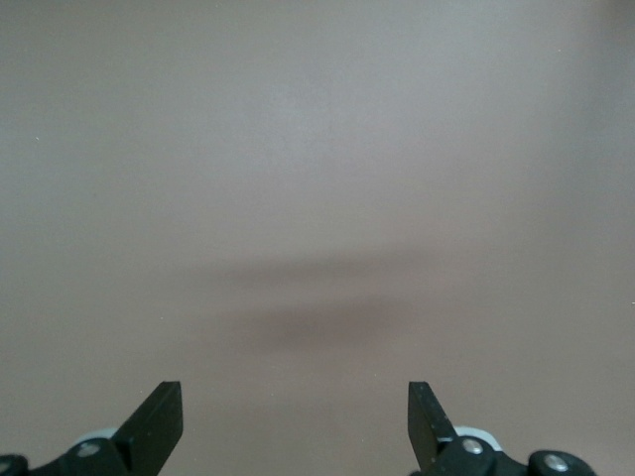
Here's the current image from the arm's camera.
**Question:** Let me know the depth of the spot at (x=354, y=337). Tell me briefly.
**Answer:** Approximately 0.546 m.

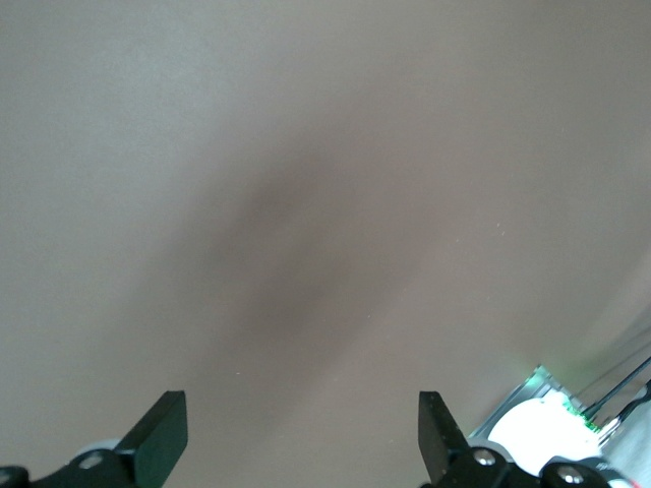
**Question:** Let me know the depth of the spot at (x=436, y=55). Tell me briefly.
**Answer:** Approximately 0.414 m.

